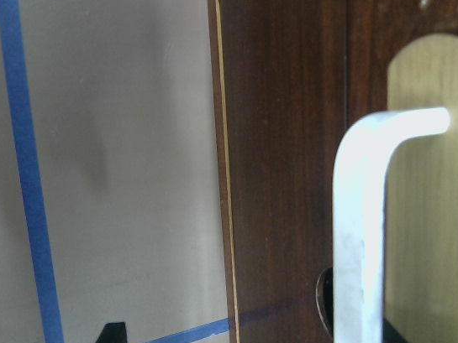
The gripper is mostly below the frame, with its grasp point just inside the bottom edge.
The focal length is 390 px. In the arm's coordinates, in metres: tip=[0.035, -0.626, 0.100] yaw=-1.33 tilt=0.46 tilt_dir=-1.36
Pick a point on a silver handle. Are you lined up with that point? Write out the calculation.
Silver handle: at (361, 239)
Going straight down, the gripper lands at: (163, 262)
Offset right in the image ≈ 0.006 m
Offset up in the image ≈ 0.049 m
Image right, in the arm's axes = (cos(yaw), sin(yaw)) = (cos(-1.33), sin(-1.33)) = (0.238, -0.971)
Image up, in the arm's axes = (-sin(yaw), cos(yaw)) = (0.971, 0.238)
Move = offset right × image right + offset up × image up = 0.006 × (0.238, -0.971) + 0.049 × (0.971, 0.238) = (0.049, 0.006) m
Target = tip + move = (0.035, -0.626) + (0.049, 0.006) = (0.084, -0.620) m
Length of the move = √(0.049² + 0.006²) = 0.049 m
Lined up (within 0.02 m)? 0.049 ≥ 0.02, so no
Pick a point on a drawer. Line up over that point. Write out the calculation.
Drawer: at (286, 197)
Going straight down, the gripper lands at: (163, 262)
Offset right in the image ≈ 0.041 m
Offset up in the image ≈ 0.048 m
Image right, in the arm's axes = (cos(yaw), sin(yaw)) = (cos(-1.33), sin(-1.33)) = (0.238, -0.971)
Image up, in the arm's axes = (-sin(yaw), cos(yaw)) = (0.971, 0.238)
Move = offset right × image right + offset up × image up = 0.041 × (0.238, -0.971) + 0.048 × (0.971, 0.238) = (0.056, -0.028) m
Target = tip + move = (0.035, -0.626) + (0.056, -0.028) = (0.091, -0.654) m
Length of the move = √(0.056² + (-0.028)²) = 0.063 m
Already lined up (within 0.02 m)? 0.063 ≥ 0.02, so no
